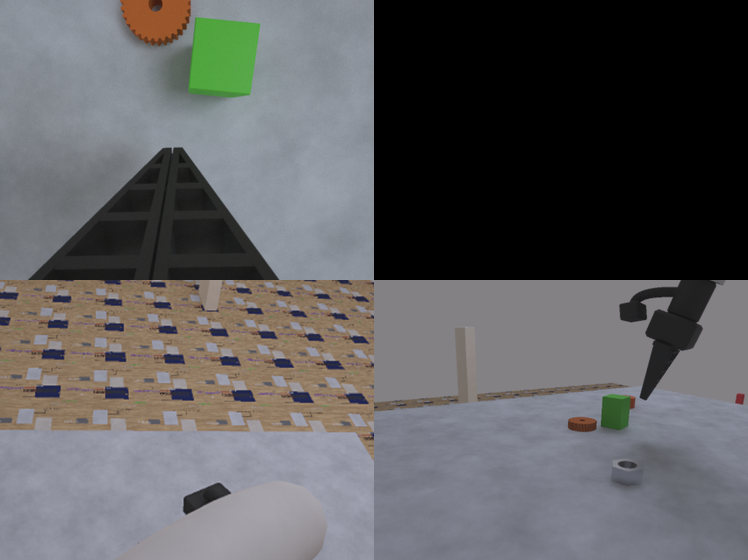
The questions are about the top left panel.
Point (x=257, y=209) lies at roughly 186 millimetres from the camera.
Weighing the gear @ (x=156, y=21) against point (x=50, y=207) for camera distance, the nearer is the gear @ (x=156, y=21).
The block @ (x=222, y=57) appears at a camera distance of 115 millimetres.
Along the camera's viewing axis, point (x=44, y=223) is 191 millimetres out.
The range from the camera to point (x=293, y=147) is 176 millimetres.
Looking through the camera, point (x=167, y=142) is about 177 millimetres away.
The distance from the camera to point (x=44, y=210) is 189 millimetres.
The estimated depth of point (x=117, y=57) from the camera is 167 millimetres.
